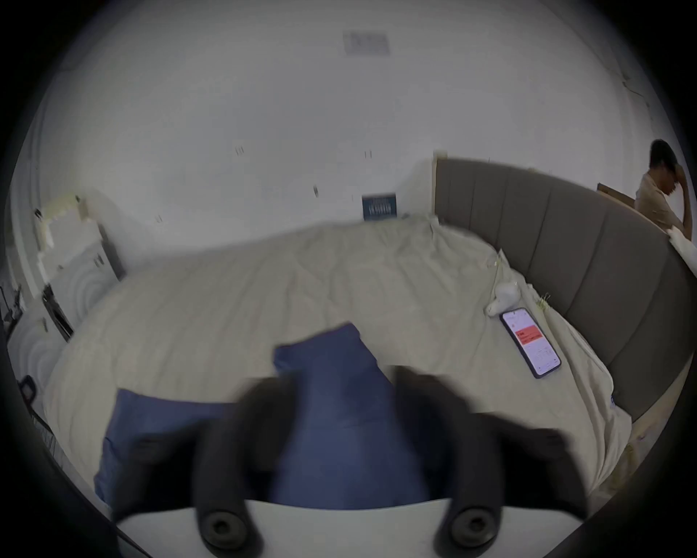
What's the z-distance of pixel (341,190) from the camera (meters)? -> The z-distance from the camera to pixel (341,190) is 0.943 m.
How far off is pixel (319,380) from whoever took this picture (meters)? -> Along the camera's viewing axis, pixel (319,380) is 0.305 m out.
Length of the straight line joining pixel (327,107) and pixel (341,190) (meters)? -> Pixel (327,107) and pixel (341,190) are 0.415 m apart.
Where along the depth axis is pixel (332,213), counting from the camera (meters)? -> Measured from the camera, pixel (332,213) is 0.998 m away.
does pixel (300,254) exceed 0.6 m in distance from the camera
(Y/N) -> Y.
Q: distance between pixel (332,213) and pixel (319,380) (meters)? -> The real-world distance between pixel (332,213) and pixel (319,380) is approximately 0.850 m.
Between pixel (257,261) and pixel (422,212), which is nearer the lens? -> From the camera's viewpoint, the closer of pixel (422,212) and pixel (257,261) is pixel (257,261).
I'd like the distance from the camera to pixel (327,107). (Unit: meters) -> In this image, the depth of pixel (327,107) is roughly 0.721 m.
